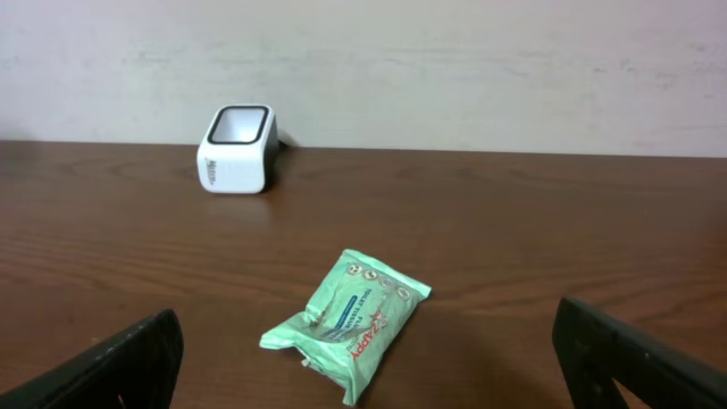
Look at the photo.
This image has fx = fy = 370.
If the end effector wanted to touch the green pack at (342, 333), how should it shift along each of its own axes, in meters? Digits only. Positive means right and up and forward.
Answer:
[-0.013, -0.119, 0.124]
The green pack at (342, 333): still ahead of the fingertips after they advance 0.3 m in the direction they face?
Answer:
no
